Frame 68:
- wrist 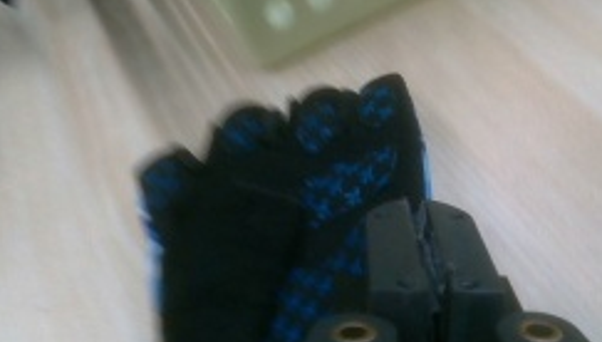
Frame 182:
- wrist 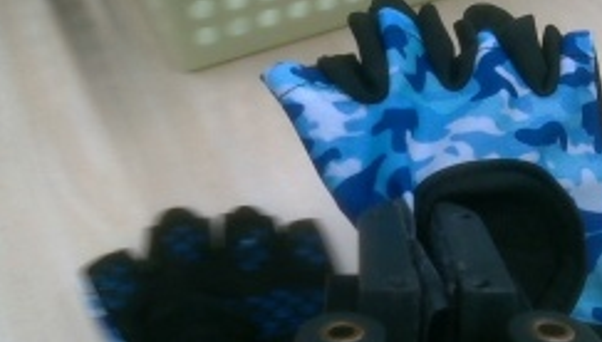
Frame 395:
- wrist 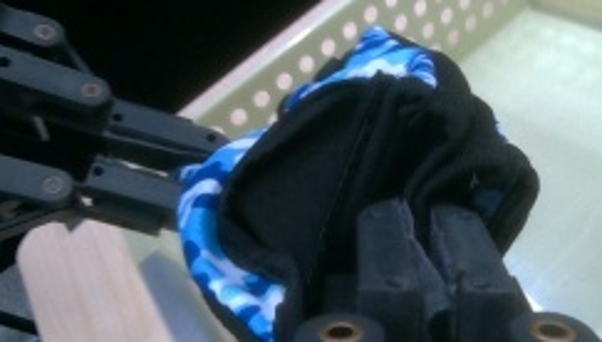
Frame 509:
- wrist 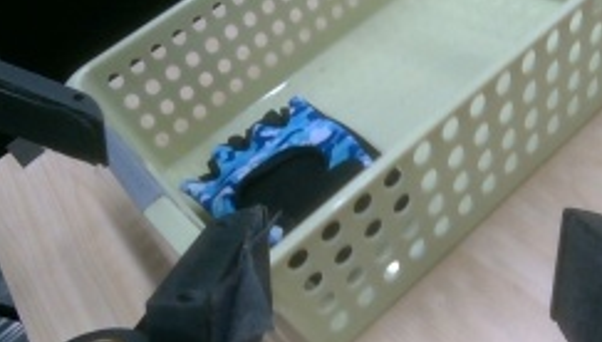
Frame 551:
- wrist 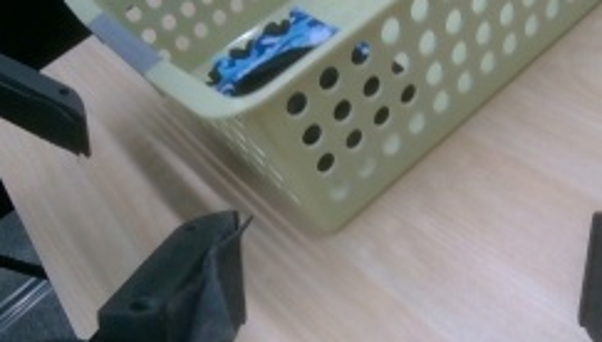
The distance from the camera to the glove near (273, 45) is 32.1 cm.
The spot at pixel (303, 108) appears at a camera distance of 19.3 cm.
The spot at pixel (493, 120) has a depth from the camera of 24.4 cm.
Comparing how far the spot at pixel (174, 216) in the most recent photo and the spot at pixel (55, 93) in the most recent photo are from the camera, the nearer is the spot at pixel (55, 93) in the most recent photo.
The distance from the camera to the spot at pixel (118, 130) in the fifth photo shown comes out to 36.7 cm.
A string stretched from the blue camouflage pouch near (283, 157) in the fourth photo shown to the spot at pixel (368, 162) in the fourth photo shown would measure 5.2 cm.
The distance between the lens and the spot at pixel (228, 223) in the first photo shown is 15.8 cm.
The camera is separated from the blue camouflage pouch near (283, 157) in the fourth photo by 29.5 cm.
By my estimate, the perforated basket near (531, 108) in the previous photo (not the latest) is 22.2 cm from the camera.
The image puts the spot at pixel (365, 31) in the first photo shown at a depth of 20.5 cm.
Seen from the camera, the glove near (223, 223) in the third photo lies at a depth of 11.3 cm.
